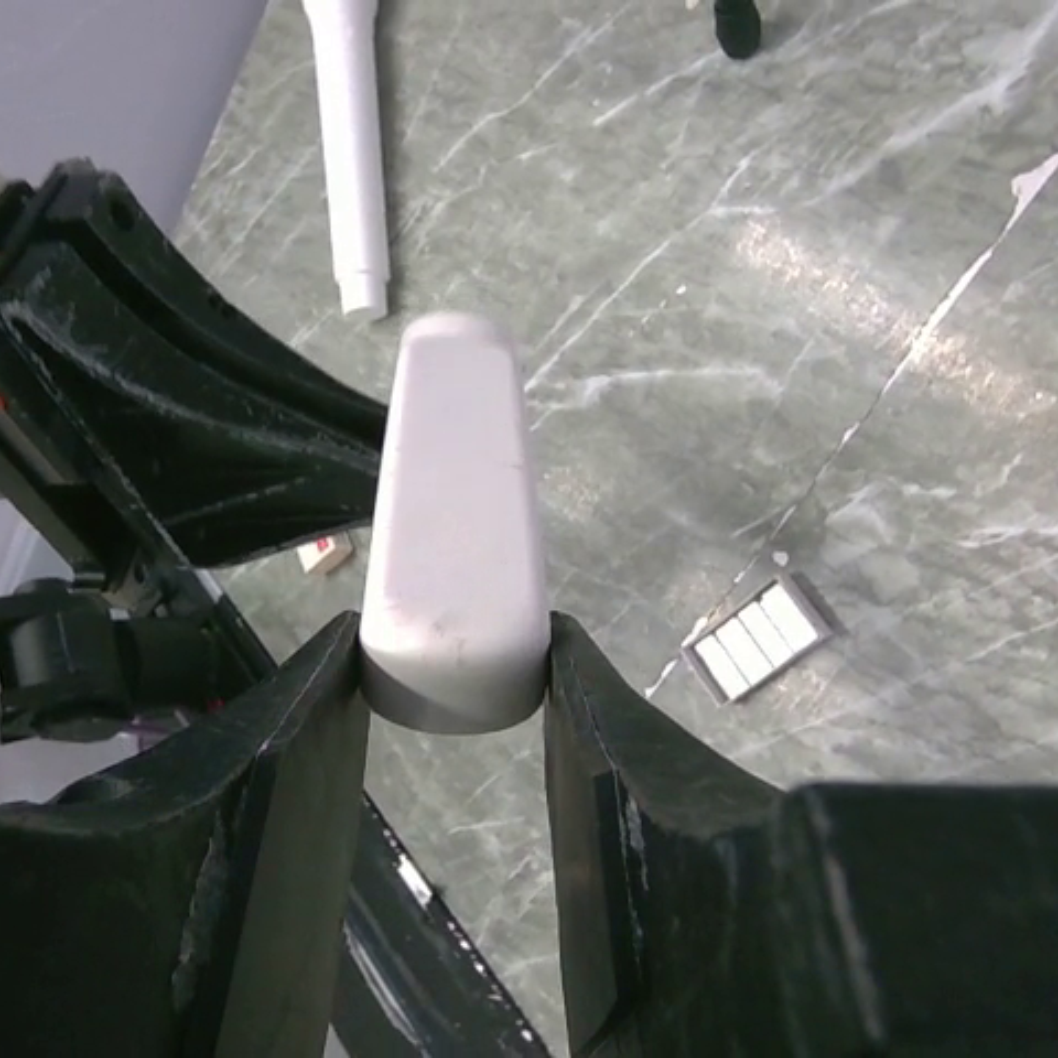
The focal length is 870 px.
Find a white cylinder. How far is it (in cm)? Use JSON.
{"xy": [336, 65], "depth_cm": 49.1}
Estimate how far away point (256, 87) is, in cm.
59.6
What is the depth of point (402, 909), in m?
0.47
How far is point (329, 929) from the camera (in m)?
0.10
